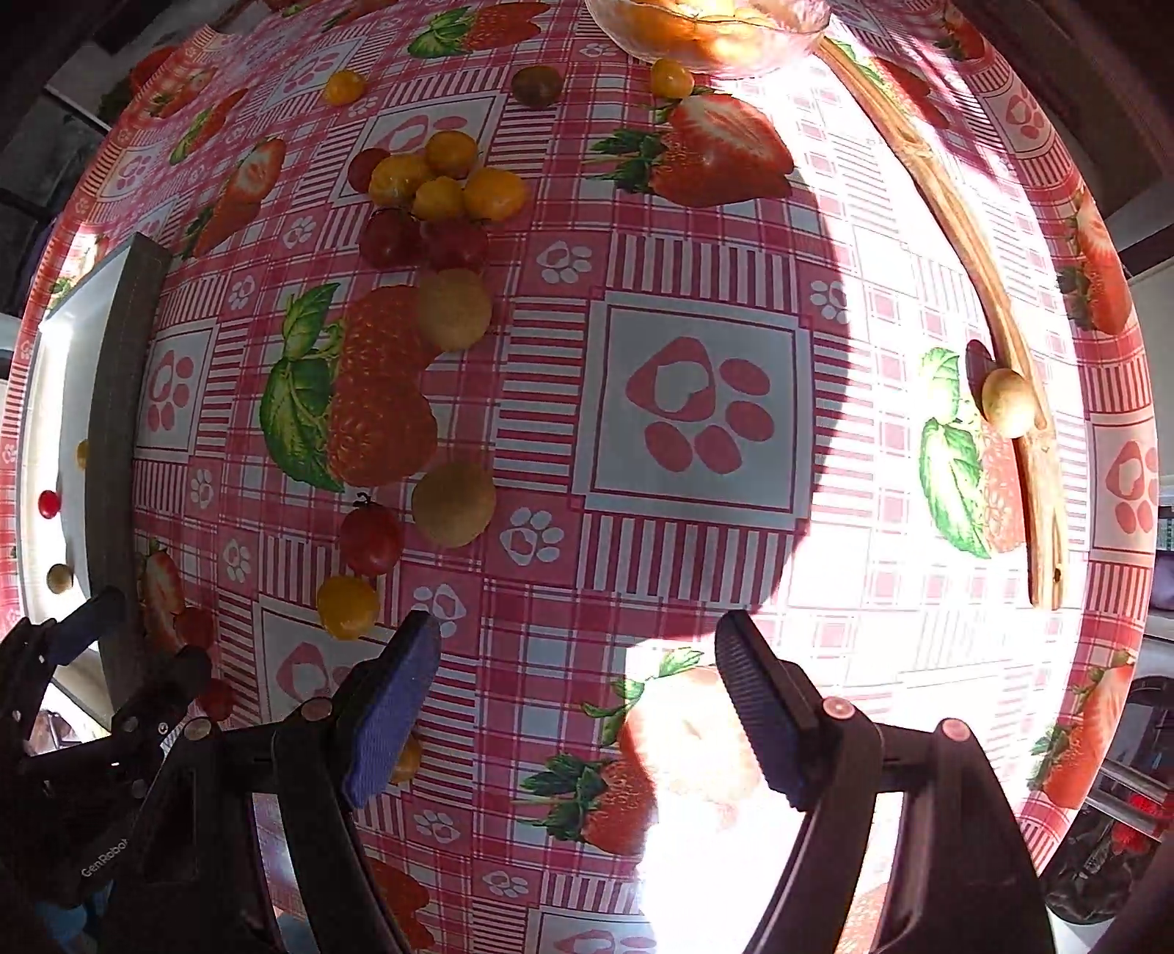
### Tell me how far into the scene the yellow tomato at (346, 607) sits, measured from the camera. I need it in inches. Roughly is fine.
5 inches.

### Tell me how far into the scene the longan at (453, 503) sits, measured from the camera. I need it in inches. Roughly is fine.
5 inches.

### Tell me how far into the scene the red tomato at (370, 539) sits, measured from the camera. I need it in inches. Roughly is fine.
5 inches.

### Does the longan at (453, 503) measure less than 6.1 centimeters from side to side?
Yes.

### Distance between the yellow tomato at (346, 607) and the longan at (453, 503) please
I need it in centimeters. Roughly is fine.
5 centimeters.

